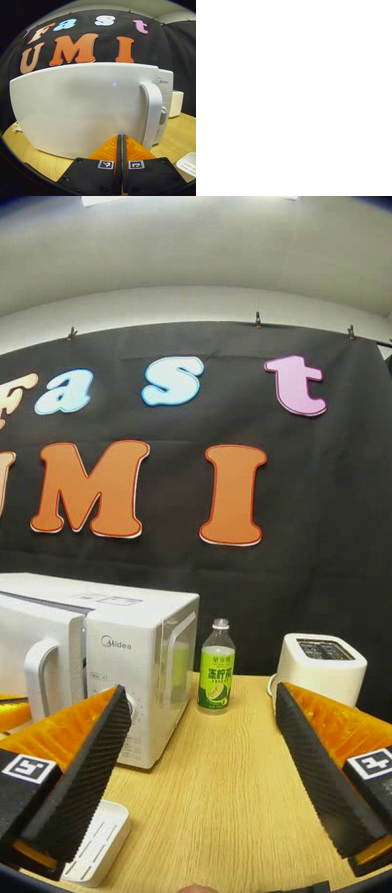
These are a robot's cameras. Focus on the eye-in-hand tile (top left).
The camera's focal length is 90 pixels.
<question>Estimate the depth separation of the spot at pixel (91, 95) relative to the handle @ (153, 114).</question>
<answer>Along the optical axis, the spot at pixel (91, 95) lies beyond the handle @ (153, 114) by 30 mm.</answer>
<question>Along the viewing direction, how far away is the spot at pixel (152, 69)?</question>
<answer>The spot at pixel (152, 69) appears at a camera distance of 117 mm.</answer>
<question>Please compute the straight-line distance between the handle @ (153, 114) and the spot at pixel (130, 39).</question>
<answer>As the crow flies, the handle @ (153, 114) to the spot at pixel (130, 39) is 795 mm.</answer>
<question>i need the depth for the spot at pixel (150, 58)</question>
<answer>The range from the camera to the spot at pixel (150, 58) is 598 mm.</answer>
